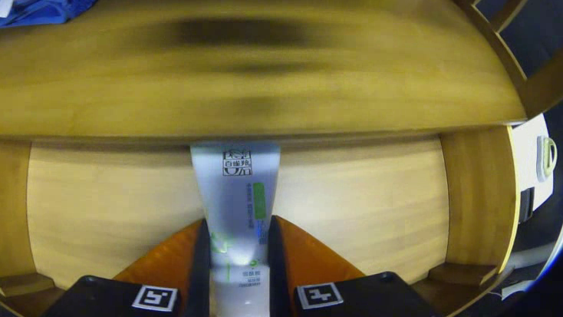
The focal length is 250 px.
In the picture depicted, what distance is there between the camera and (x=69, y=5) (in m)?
0.092

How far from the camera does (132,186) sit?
0.204m

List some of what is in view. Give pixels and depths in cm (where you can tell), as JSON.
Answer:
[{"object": "countertop", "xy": [233, 69], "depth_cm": 12.3}, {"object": "white squeeze tube", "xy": [238, 207]}, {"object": "open wooden drawer", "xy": [87, 222], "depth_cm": 18.8}]

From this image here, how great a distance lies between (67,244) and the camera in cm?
17.8

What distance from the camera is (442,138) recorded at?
0.283m

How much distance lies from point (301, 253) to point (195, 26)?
15.5 centimetres

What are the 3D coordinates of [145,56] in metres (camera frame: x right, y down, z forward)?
(-0.077, -0.066, 0.117)

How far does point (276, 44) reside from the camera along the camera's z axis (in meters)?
0.131

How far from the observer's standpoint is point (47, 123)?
0.319ft

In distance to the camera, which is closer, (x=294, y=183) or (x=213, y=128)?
(x=213, y=128)

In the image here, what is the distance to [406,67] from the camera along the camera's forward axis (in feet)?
0.468

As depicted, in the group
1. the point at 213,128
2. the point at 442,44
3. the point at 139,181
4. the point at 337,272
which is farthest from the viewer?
the point at 139,181

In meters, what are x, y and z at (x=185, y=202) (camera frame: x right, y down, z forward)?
(-0.084, 0.047, 0.210)

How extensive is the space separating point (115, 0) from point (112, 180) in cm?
18.8

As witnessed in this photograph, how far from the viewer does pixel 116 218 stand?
196 mm

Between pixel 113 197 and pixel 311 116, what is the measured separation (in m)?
0.201

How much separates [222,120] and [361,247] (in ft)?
0.697

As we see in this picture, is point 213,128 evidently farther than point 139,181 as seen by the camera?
No
